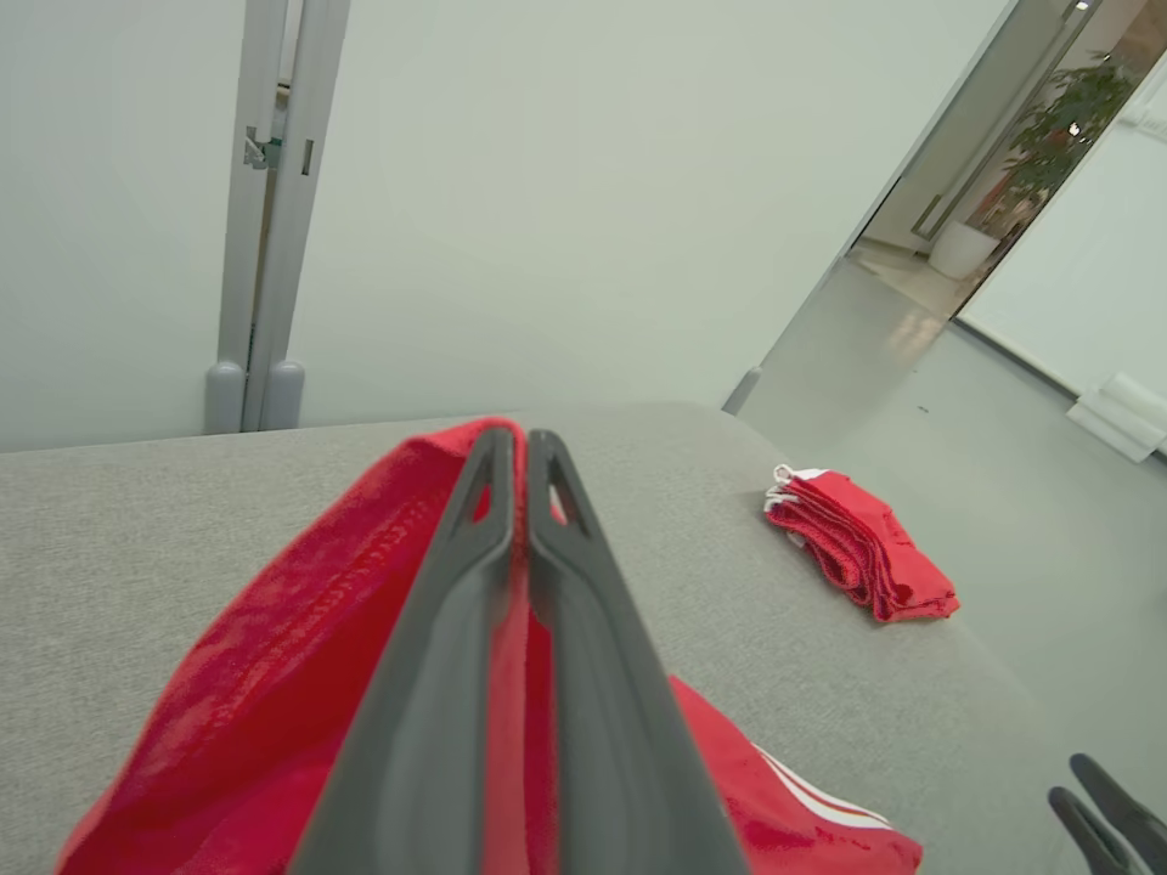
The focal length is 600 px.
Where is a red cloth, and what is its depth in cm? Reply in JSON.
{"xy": [849, 530], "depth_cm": 51.1}
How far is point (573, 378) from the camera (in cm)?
100.7
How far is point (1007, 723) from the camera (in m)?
0.480
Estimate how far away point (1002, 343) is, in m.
3.306
